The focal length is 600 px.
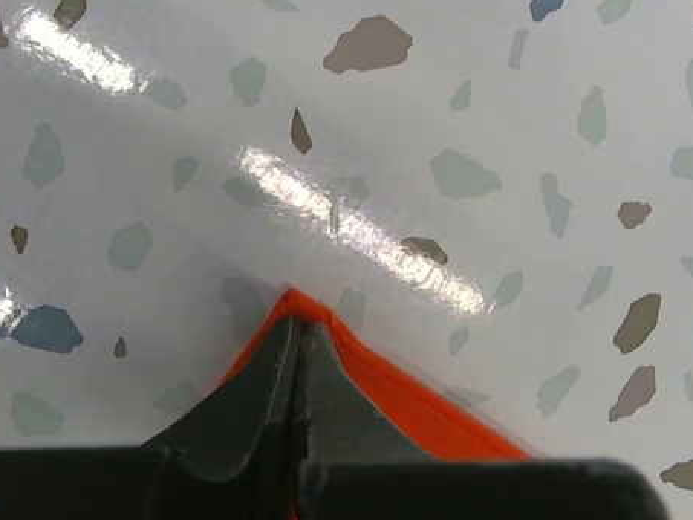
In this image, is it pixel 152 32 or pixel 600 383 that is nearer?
pixel 152 32

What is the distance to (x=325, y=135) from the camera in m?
0.146

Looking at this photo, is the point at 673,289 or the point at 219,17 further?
the point at 673,289

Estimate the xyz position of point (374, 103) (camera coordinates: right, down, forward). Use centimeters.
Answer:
(0.7, -3.9, 14.7)

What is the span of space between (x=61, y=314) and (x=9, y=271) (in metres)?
0.015

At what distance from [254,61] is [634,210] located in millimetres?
116

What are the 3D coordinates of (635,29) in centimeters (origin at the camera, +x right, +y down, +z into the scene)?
(7.9, -6.3, 16.1)

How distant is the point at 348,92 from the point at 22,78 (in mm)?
74

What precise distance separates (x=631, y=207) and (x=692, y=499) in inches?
4.18

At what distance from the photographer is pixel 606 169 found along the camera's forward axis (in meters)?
0.168

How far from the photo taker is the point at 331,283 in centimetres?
15.5

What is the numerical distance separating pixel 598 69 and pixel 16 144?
0.485 feet

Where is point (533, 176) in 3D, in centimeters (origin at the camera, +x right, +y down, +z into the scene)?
(5.1, -2.3, 16.3)

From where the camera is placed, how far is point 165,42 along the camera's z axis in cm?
13.2

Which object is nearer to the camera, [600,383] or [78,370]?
[78,370]

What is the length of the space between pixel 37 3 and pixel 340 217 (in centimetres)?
8.3

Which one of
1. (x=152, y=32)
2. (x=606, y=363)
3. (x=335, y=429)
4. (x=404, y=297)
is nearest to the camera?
(x=335, y=429)

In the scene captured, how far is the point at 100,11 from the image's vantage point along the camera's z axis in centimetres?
12.7

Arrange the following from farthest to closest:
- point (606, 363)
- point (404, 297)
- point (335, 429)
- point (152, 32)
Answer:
point (606, 363) → point (404, 297) → point (152, 32) → point (335, 429)

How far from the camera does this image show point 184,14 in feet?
0.431

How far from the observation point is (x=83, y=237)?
0.137 metres

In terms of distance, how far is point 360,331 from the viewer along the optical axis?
0.524ft

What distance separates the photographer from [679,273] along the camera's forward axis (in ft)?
0.599
